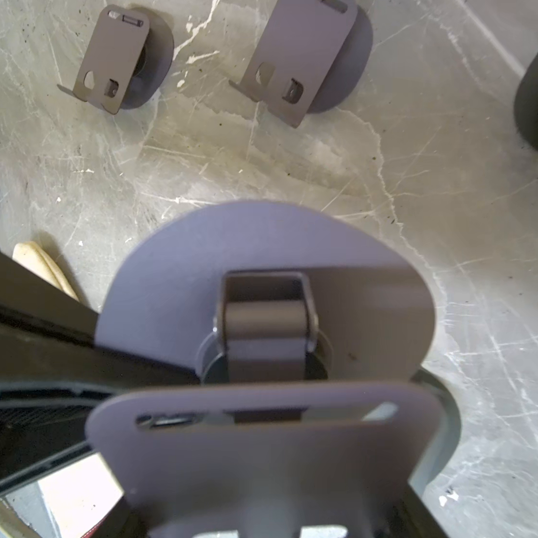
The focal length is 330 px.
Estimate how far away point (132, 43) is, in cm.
27.3
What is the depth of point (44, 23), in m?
0.330
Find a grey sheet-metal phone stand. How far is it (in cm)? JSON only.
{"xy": [129, 51], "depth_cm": 27.4}
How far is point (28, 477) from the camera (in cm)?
8.3
